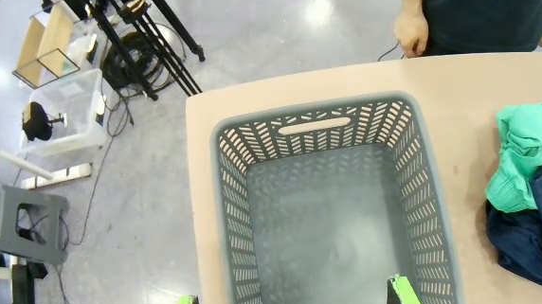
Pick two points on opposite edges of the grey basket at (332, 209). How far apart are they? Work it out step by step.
Real size ≈ 22.1 cm
Edges: (229, 268), (450, 235)
Size in the image = √((450 - 229)² + (268 - 235)²) = 223 px
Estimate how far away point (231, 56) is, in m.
1.517
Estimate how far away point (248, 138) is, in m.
0.393
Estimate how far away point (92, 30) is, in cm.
154.3
